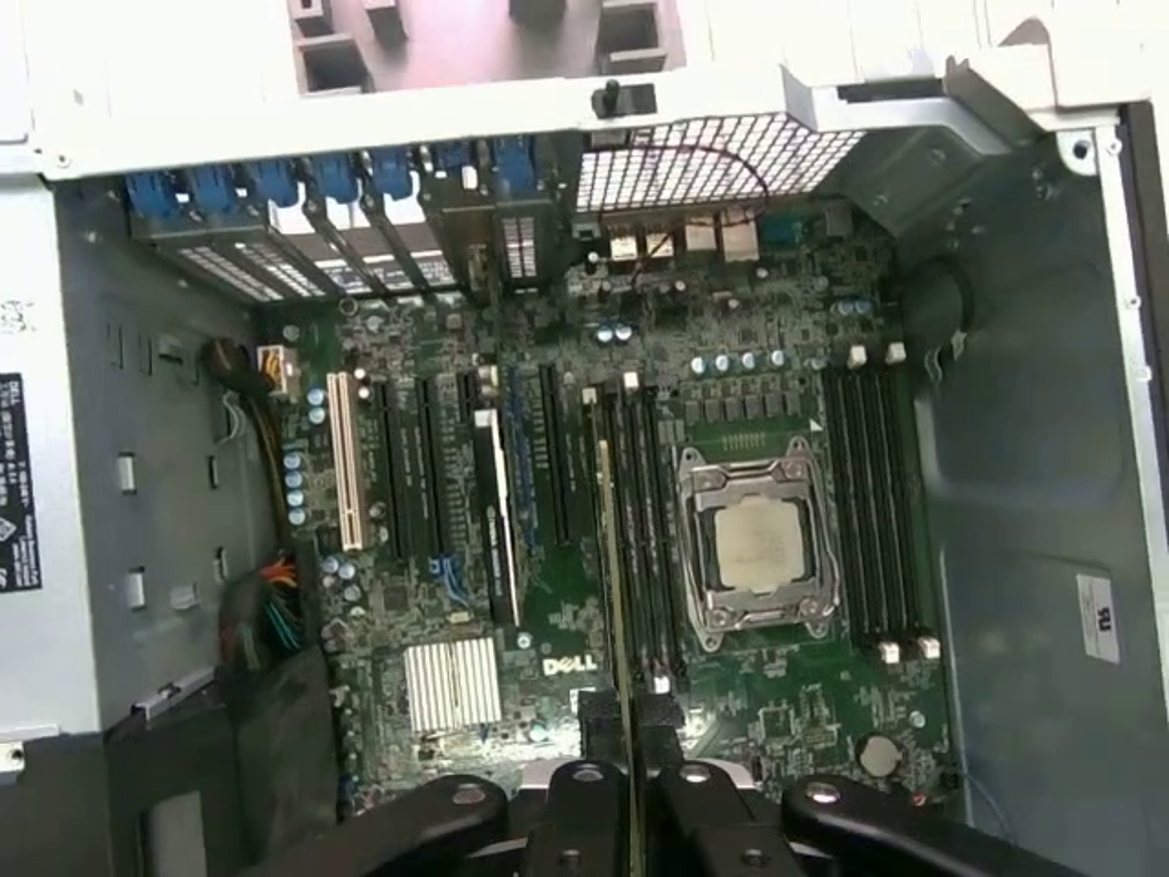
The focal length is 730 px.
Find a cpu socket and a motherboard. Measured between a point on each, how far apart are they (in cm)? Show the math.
Cpu socket: at (757, 549), depth ≈ 36.0 cm
Motherboard: at (631, 474), depth ≈ 36.4 cm
Gap in the image plane ≈ 7.3 cm
Depth gap = 36.4 - 36.0 = 0.4 cm
Straight-line distance = √(gap in the image plane² + depth gap²) = √(7.3² + 0.4²) = 7.3 cm
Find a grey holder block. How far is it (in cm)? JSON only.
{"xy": [395, 31], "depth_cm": 37.6}
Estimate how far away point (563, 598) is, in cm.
36.2
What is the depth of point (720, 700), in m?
0.364
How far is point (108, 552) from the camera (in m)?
0.223
